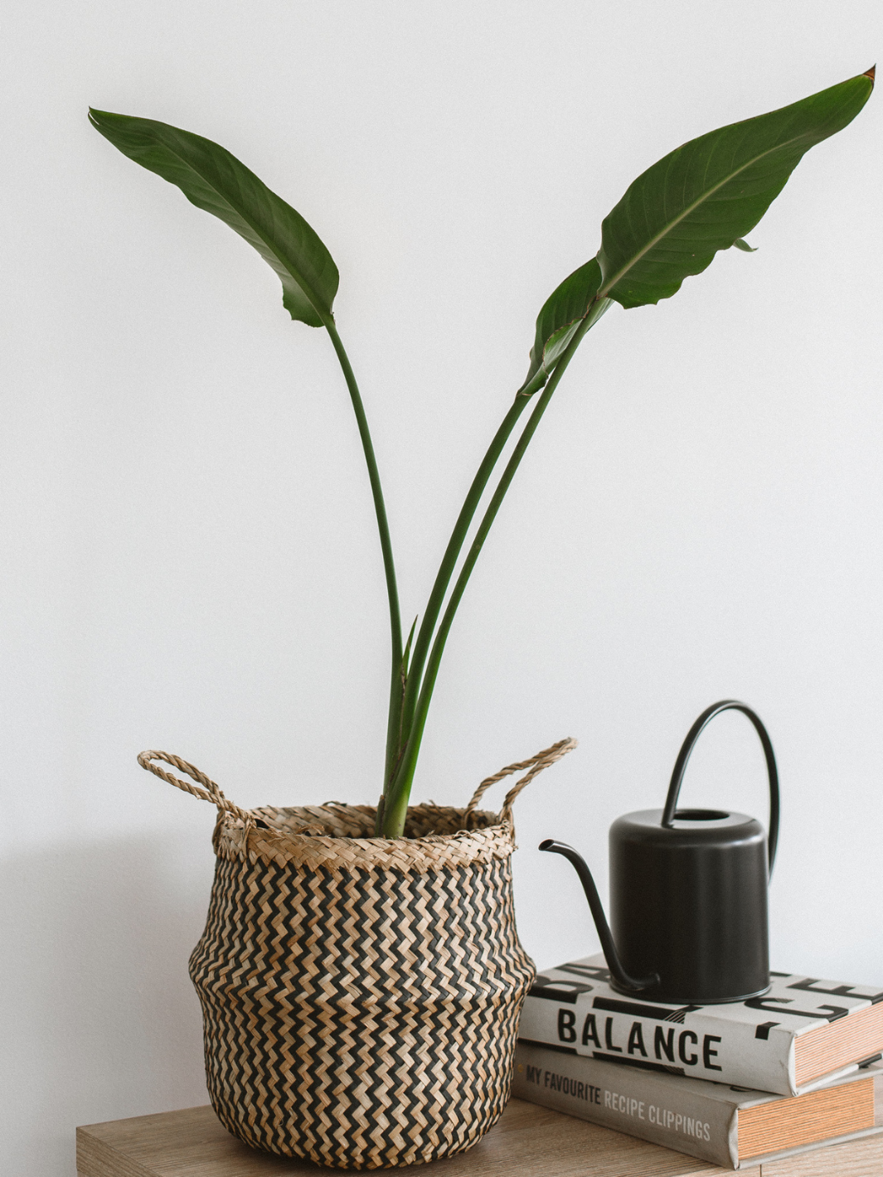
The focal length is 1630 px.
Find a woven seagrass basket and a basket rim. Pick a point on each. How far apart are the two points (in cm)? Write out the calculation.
Woven seagrass basket: pixel (361, 977), depth ≈ 112.9 cm
Basket rim: pixel (361, 846), depth ≈ 114.8 cm
Offset in the image plane ≈ 8.7 cm
Depth offset = 114.8 - 112.9 = 1.9 cm
Distance = √(offset in the image plane² + depth offset²) = √(8.7² + 1.9²) = 8.9 cm
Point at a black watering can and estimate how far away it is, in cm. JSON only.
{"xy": [687, 893], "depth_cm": 128.3}
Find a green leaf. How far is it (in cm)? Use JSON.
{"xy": [711, 195], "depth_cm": 115.8}
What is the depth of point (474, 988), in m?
1.15
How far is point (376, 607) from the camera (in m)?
1.49
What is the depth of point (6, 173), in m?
1.33
